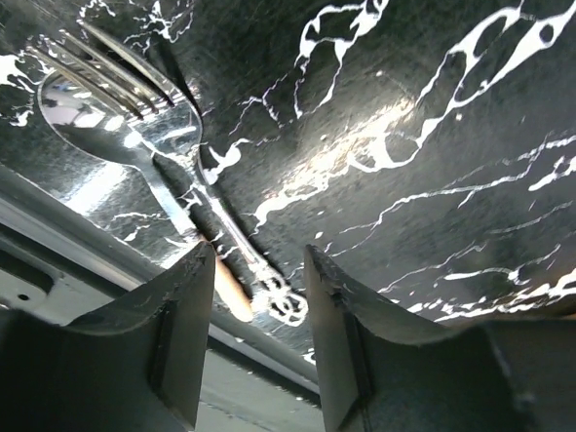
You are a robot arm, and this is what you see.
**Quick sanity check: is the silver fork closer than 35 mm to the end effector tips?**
No

